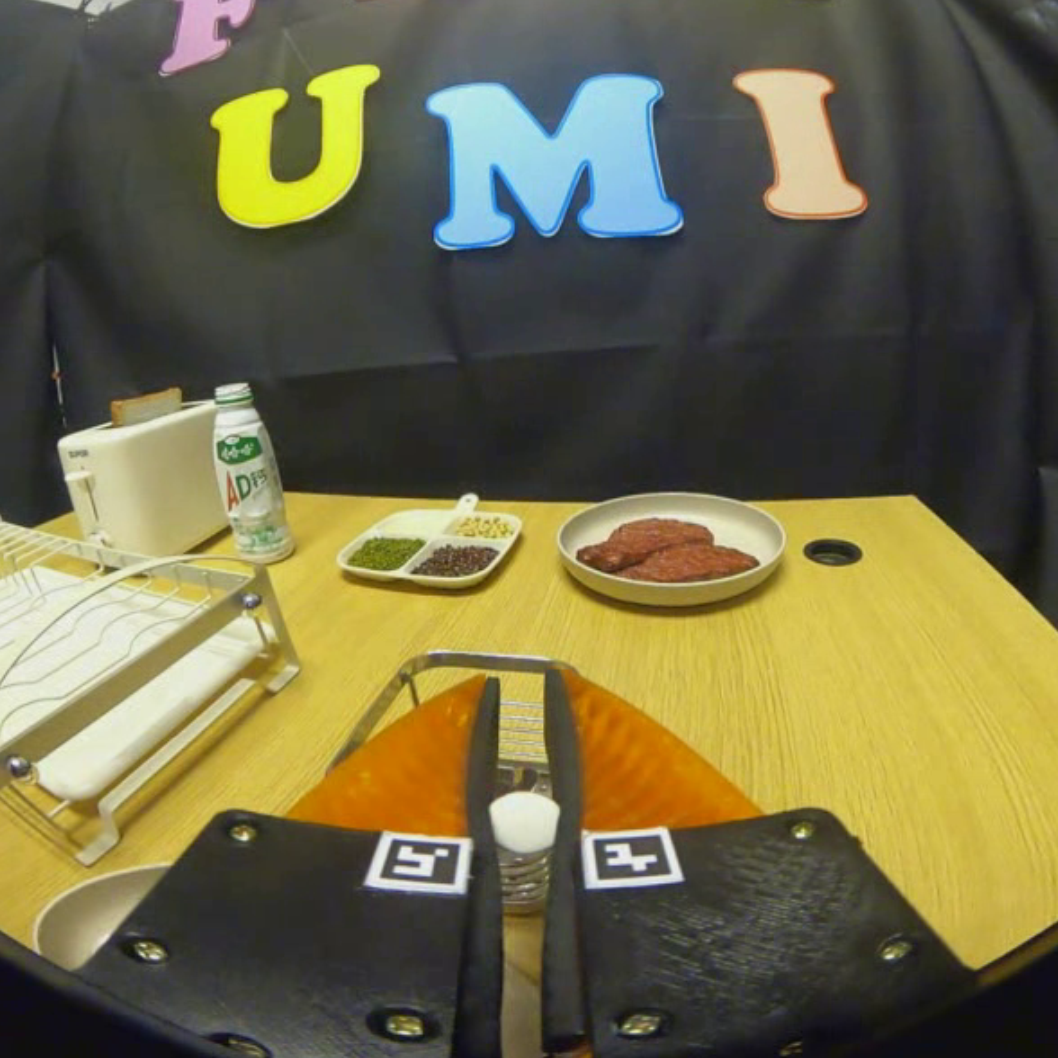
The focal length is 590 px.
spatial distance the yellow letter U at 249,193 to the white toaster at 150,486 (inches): 22.5
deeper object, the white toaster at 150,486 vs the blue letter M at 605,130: blue letter M
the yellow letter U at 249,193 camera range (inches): 30.0
